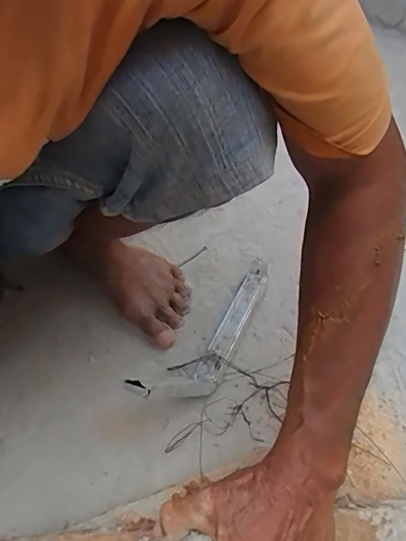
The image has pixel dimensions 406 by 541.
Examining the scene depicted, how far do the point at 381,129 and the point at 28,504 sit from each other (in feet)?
1.448

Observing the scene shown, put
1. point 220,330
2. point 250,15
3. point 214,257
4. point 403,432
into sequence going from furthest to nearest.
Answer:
point 214,257 > point 220,330 > point 403,432 > point 250,15

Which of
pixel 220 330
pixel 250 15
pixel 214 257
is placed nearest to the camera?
pixel 250 15

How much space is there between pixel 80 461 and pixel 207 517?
7.45 inches

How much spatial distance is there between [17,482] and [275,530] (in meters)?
0.272

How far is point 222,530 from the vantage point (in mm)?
300

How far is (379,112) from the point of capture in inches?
10.15

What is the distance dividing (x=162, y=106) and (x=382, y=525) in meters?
0.347

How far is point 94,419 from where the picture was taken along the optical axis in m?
0.471

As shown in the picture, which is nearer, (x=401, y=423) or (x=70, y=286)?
(x=401, y=423)

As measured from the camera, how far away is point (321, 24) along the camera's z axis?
206 millimetres

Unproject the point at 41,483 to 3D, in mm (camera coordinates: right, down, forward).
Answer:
(-160, 211, 426)

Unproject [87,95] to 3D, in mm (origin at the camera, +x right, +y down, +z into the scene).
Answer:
(-60, -91, 222)

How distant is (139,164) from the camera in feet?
0.763

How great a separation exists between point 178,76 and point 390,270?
0.191m

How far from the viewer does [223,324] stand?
1.729 feet

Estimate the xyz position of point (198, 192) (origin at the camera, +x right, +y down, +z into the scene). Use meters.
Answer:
(-0.002, -0.046, 0.251)

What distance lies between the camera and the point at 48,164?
0.278 m

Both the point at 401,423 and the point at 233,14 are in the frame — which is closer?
the point at 233,14

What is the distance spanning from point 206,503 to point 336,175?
0.797ft

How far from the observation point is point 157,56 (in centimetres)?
20.7

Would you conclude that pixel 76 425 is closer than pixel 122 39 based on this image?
No

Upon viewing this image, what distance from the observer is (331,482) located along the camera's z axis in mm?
305
